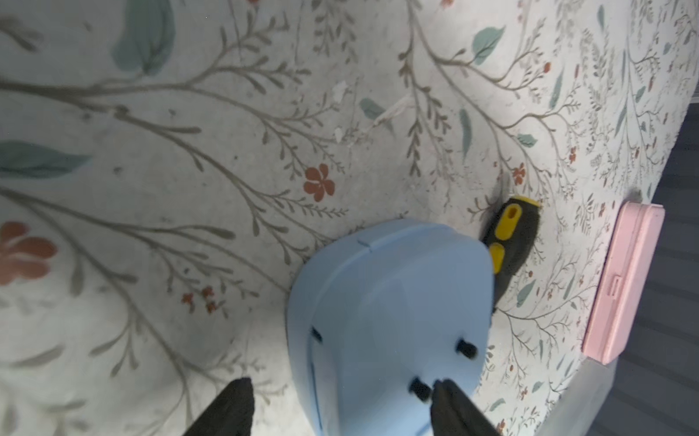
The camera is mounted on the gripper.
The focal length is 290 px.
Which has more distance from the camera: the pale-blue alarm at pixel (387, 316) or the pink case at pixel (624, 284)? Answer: The pink case sits farther back.
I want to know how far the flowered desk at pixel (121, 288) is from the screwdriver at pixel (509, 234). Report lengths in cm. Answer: That's roughly 19.7cm.
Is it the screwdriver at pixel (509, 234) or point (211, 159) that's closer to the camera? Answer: That would be point (211, 159).
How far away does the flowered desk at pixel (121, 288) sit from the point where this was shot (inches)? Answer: Looks like 3.4in.
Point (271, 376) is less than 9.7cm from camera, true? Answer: No.
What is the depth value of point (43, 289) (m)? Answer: Maybe 0.077m.
